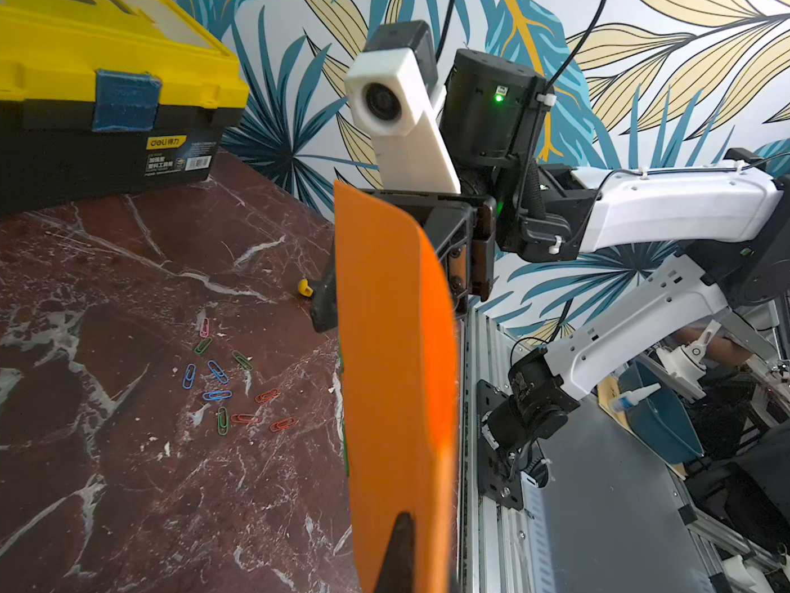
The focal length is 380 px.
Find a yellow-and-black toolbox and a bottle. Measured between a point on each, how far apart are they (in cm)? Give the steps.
Yellow-and-black toolbox: at (57, 88), depth ≈ 32.6 cm
Bottle: at (627, 400), depth ≈ 87.2 cm
Offset across the image ≈ 88.2 cm
Depth offset = 87.2 - 32.6 = 54.6 cm
Total distance = √(offset across the image² + depth offset²) = √(88.2² + 54.6²) = 103.7 cm
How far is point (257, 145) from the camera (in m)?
0.721
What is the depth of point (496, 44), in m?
0.593
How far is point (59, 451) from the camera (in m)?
0.284
